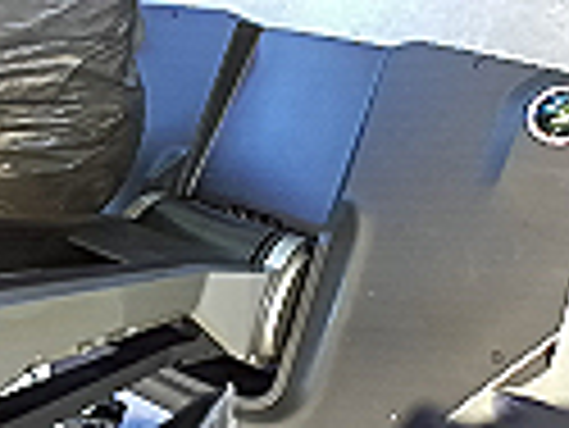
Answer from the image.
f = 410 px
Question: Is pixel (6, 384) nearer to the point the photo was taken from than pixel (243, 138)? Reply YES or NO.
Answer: YES.

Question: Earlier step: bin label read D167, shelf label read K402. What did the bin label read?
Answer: D167

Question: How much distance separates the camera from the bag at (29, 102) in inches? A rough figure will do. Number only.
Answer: 11

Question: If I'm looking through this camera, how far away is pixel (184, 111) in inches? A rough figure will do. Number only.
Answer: 20

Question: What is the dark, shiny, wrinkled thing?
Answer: It looks like a black plastic bag.

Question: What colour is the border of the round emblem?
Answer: White

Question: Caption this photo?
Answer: A gripper's mechanical part in front of a smooth panel, beside a wrinkled dark bag.

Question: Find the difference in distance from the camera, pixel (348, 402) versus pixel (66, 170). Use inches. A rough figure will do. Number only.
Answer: 3

